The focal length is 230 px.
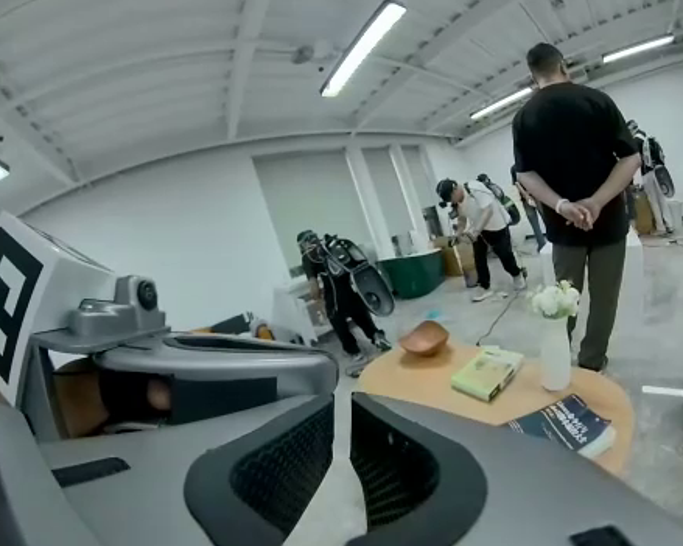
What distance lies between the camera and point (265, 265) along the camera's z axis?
9.071 ft

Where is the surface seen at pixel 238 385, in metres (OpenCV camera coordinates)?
(-0.044, 0.047, 0.089)

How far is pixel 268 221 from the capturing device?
2818 millimetres

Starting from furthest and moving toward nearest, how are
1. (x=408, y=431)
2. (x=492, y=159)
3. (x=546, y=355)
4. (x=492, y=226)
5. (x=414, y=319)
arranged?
(x=492, y=159) > (x=414, y=319) > (x=492, y=226) > (x=546, y=355) > (x=408, y=431)

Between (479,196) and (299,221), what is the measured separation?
7.189 feet

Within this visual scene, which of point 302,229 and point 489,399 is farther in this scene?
point 302,229

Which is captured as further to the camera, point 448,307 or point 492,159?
point 492,159

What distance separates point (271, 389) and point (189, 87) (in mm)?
2680

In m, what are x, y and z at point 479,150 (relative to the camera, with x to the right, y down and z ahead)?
(2.937, -2.630, 4.287)

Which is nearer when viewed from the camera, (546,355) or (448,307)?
(546,355)

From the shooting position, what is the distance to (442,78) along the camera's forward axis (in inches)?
94.58

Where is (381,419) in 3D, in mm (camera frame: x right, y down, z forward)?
(16, 56, 80)

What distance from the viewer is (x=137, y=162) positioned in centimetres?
194.8

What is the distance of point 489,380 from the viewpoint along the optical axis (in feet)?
2.12

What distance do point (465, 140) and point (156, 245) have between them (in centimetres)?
575.1

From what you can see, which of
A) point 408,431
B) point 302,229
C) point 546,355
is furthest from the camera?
point 302,229

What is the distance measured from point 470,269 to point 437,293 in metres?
0.55

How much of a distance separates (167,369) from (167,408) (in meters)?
0.02

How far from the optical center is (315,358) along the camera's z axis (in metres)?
0.11

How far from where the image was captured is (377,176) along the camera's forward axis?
382.9 centimetres

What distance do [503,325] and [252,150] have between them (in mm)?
3390

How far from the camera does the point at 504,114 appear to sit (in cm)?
352.9

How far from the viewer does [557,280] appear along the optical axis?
0.94 metres
